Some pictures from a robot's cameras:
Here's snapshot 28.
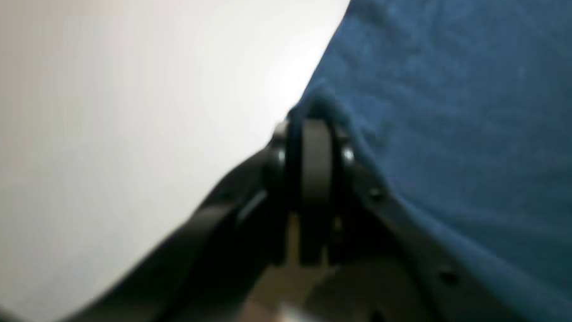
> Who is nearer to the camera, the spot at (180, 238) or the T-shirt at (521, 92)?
The spot at (180, 238)
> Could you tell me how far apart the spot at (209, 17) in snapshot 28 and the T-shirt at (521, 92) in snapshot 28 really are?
Approx. 192mm
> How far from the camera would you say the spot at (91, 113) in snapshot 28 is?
Approx. 193mm
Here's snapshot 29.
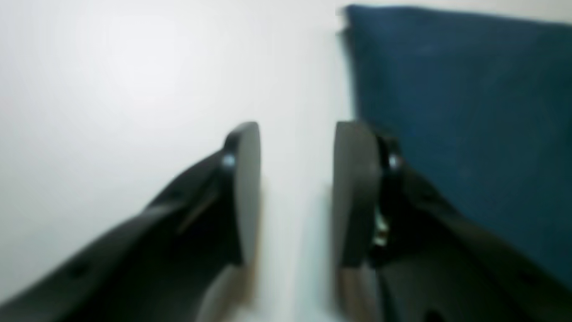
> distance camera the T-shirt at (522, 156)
Approx. 161mm
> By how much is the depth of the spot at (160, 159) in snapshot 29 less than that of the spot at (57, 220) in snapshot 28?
44mm
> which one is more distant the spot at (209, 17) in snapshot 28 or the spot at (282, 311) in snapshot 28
The spot at (209, 17) in snapshot 28
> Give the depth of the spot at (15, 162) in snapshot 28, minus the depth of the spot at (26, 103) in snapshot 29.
56mm
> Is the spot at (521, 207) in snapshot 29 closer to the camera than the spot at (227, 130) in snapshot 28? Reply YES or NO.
YES
